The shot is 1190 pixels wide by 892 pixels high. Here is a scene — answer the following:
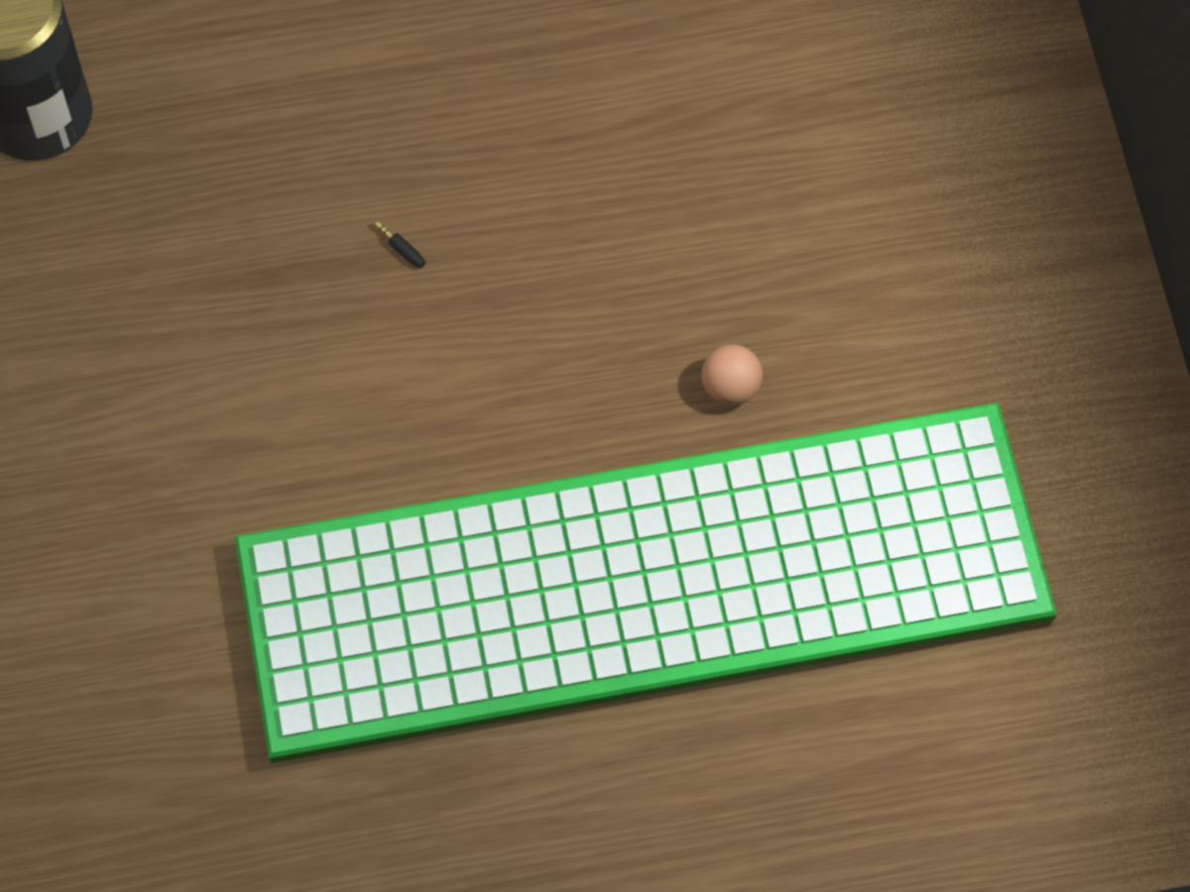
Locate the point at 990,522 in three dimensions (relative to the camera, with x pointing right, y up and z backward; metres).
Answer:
(0.218, -0.042, -1.594)

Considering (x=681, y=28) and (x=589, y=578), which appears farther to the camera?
(x=681, y=28)

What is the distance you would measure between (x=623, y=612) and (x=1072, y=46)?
460 millimetres

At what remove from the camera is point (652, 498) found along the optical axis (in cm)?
159.9

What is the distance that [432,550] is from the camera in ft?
5.202

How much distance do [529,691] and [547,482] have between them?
12.4 cm

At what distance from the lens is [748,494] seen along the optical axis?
5.250 feet

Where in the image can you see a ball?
[732, 375]

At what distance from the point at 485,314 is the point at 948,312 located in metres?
0.267

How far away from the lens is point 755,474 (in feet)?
5.266

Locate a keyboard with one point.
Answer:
[639, 581]

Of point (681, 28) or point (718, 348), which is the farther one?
point (681, 28)

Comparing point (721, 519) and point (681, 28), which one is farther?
point (681, 28)

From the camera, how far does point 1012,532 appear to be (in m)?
1.592

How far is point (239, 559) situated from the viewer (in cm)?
158.7

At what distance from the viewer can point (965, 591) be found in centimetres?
158.1

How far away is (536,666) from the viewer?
5.114 ft

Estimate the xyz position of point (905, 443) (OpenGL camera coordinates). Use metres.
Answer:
(0.174, 0.001, -1.613)

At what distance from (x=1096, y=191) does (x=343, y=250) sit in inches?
17.42
